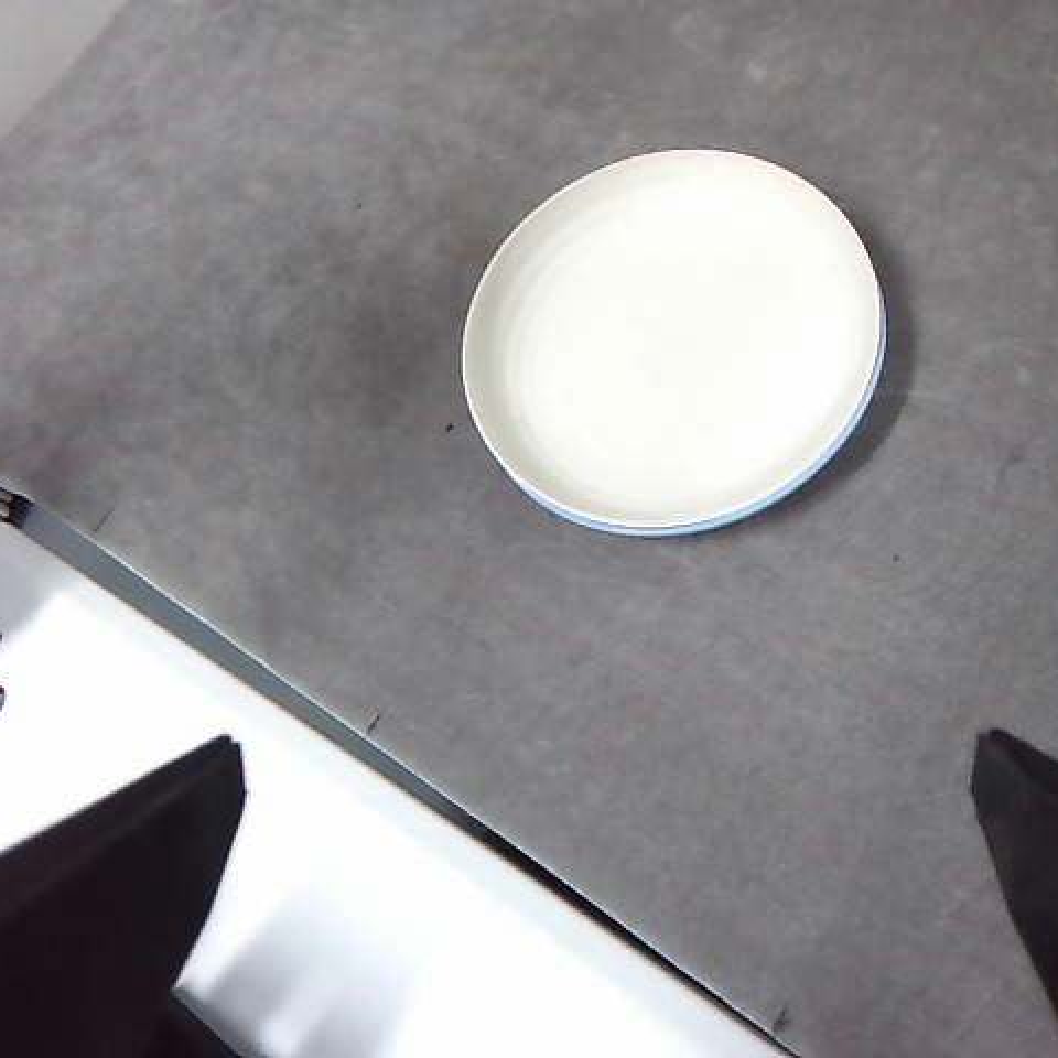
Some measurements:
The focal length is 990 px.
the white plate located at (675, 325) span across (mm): 201
